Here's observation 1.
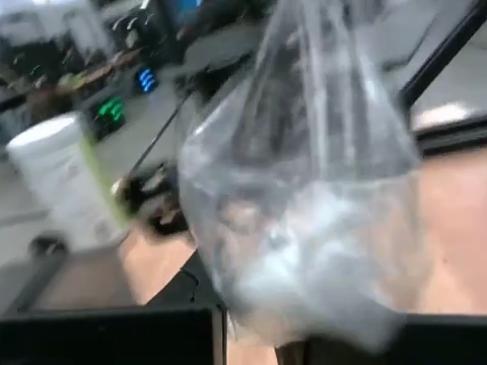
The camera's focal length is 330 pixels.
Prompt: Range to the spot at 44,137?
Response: 17.2 inches.

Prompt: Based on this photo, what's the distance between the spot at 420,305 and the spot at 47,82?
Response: 192.6 inches.

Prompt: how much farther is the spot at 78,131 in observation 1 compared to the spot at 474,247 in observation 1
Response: 4.0 inches.

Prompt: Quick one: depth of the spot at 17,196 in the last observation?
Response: 134.4 inches.

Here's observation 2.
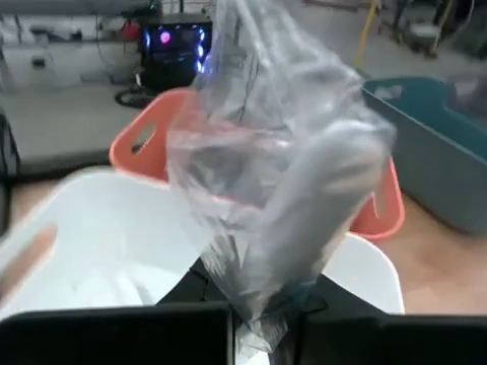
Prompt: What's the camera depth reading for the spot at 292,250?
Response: 2.8 inches.

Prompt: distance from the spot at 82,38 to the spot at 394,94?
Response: 100.8 inches.

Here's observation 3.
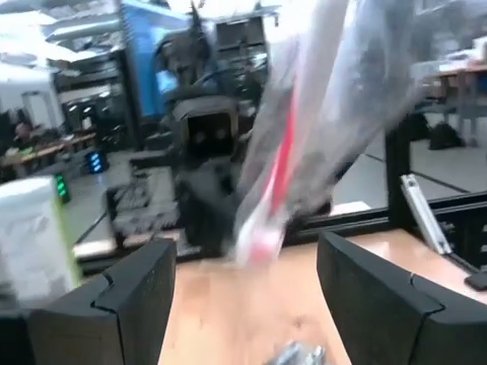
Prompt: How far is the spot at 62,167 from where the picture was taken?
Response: 182.2 inches.

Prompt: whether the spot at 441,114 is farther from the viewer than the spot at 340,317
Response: Yes.

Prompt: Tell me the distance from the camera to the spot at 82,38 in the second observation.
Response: 92.7 inches.

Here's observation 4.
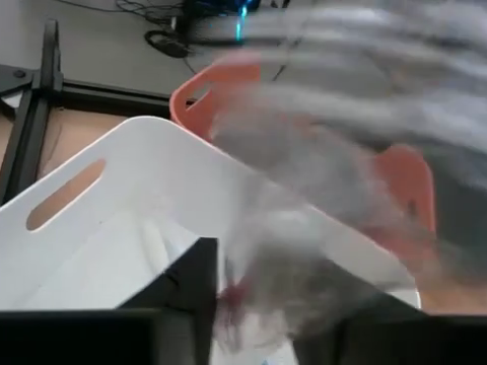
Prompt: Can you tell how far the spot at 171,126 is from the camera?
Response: 8.1 inches.

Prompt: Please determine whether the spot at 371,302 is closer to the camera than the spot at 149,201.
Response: Yes.

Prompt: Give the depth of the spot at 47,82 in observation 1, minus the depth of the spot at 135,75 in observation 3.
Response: 119.3 inches.

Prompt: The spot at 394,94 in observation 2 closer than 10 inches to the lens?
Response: No.

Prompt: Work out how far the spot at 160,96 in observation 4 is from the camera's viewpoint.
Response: 12.5 inches.

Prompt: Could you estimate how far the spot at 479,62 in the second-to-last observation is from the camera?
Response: 158.1 inches.

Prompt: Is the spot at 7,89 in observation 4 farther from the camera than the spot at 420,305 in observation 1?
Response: No.

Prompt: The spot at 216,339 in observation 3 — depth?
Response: 16.4 inches.

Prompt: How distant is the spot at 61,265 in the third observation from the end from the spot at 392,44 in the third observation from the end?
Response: 176.9 inches.

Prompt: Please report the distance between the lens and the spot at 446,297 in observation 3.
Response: 2.6 inches.

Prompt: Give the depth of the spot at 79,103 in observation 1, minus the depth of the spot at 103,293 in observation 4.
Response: 164.1 inches.

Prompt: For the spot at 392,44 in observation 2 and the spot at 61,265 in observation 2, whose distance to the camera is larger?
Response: The spot at 392,44 in observation 2.

